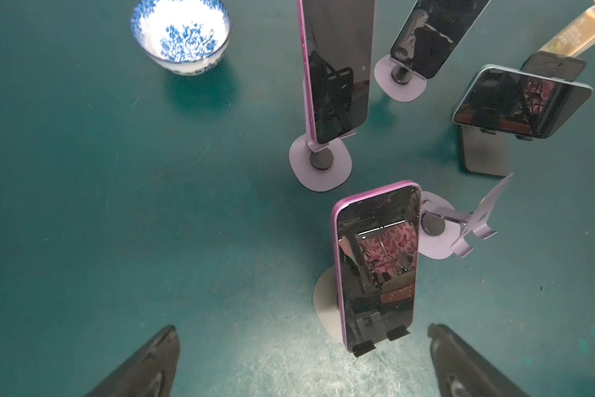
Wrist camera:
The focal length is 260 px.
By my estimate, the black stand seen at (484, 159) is 14.9 inches from the camera.
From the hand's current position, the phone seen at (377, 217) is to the right.
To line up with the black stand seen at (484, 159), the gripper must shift right.
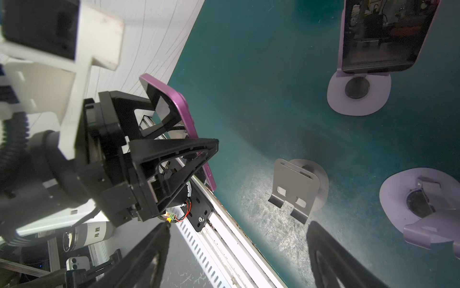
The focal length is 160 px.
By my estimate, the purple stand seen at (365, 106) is 9.9 inches from the camera.
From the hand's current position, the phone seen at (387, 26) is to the right.
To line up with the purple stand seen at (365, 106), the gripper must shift right.
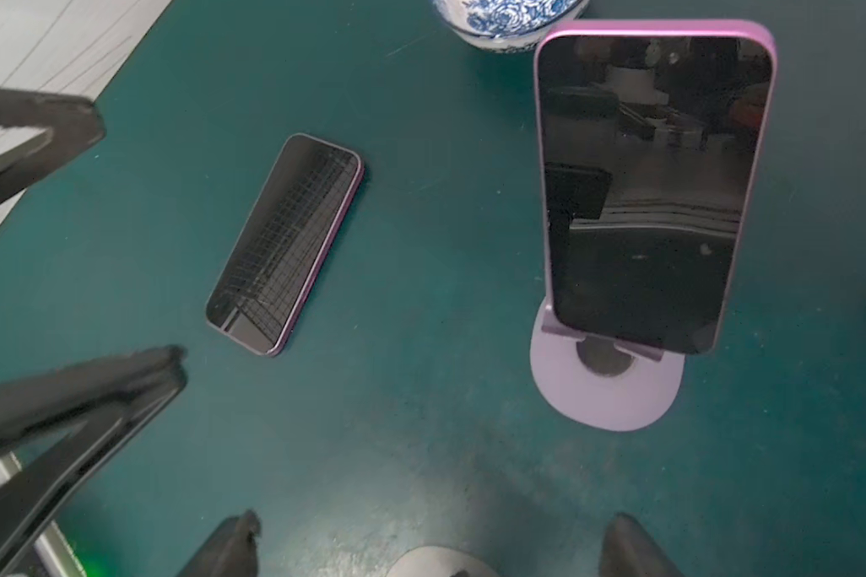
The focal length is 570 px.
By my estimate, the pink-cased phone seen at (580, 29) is 7.0 inches from the camera.
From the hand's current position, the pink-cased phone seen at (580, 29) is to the right.
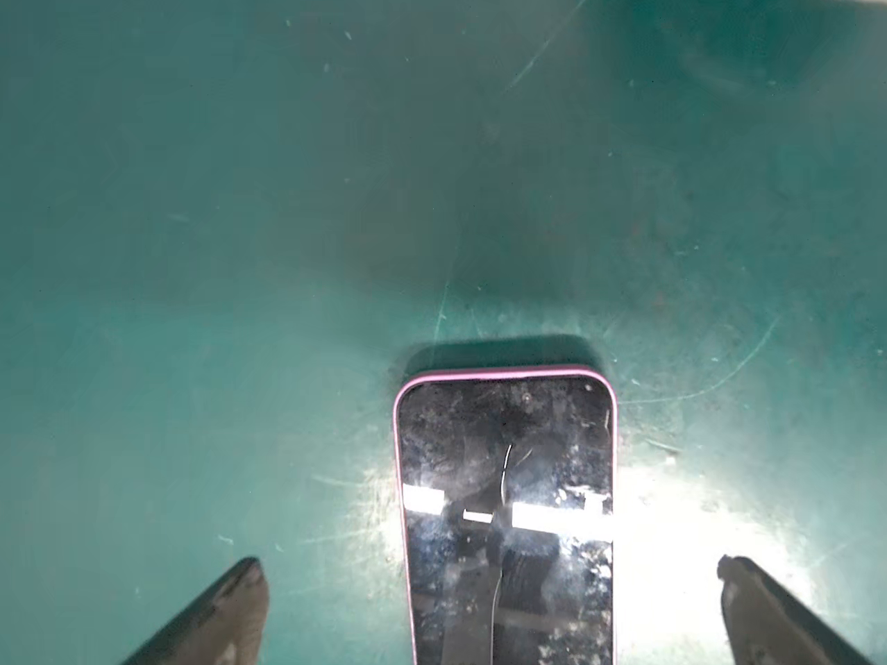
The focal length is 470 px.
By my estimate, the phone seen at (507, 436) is 6.1 inches from the camera.
